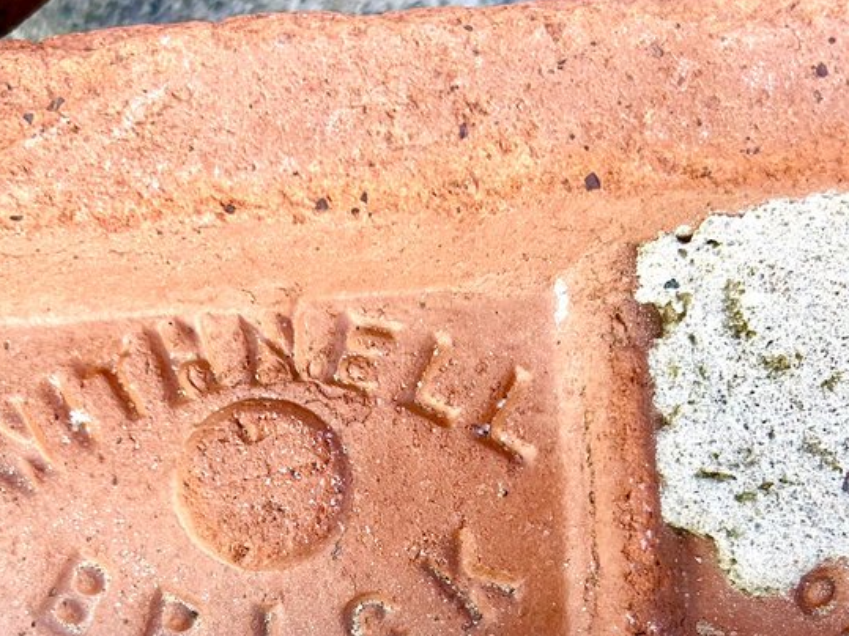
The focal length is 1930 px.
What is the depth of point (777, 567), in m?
0.216
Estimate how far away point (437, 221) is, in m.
0.209
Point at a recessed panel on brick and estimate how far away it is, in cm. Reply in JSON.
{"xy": [224, 510], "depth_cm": 22.2}
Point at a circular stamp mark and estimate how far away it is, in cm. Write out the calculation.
Position in the image: (262, 484)
Endpoints: (185, 521), (341, 444)
Size in pixels = √((341 − 185)² + (521 − 444)²) = 174 px
True size ≈ 2.0 cm
Depth = focal length × true size ÷ size in pixels = 1930 × 2.0 ÷ 174 = 22.2 cm
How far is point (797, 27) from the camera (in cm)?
20.1
